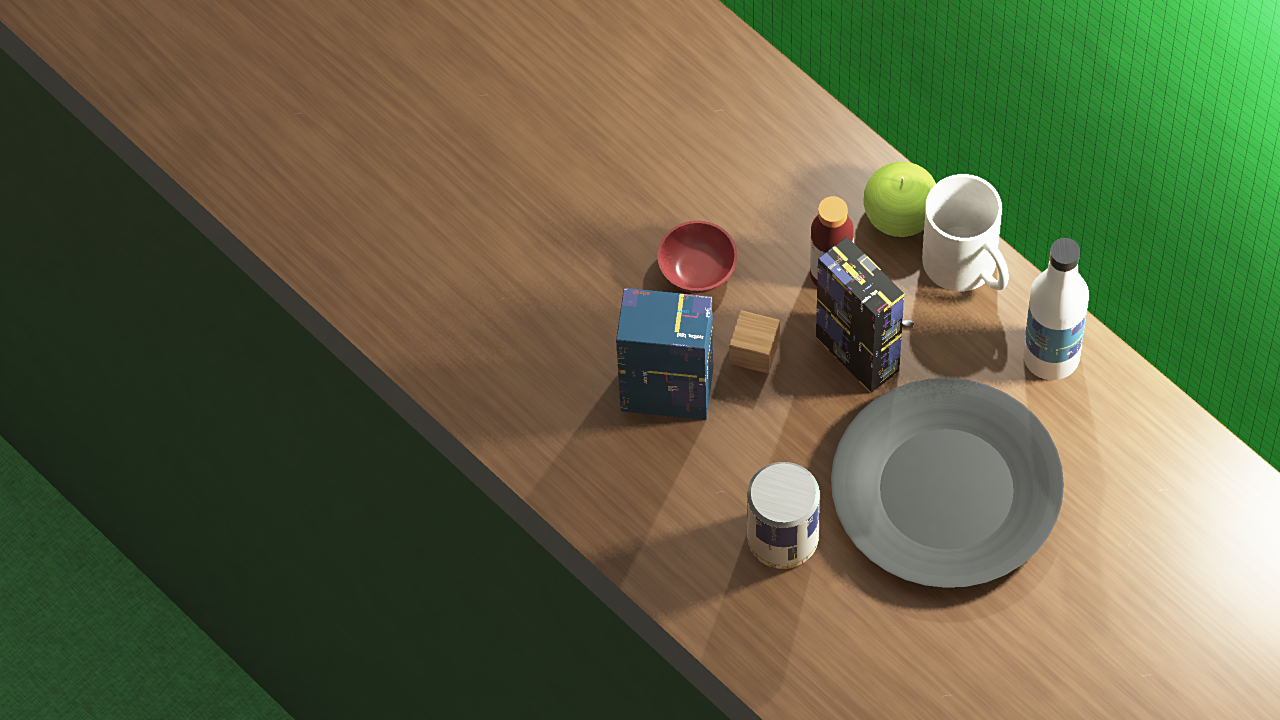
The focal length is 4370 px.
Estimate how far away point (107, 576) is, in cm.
541.1
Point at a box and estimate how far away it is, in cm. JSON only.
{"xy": [665, 353], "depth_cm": 447.2}
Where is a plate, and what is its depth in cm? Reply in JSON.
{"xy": [947, 482], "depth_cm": 455.5}
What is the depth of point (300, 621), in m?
4.937
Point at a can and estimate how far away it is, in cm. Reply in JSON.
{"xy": [783, 515], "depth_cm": 442.6}
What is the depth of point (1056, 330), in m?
4.510
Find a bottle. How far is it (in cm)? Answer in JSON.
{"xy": [1056, 315], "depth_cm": 448.5}
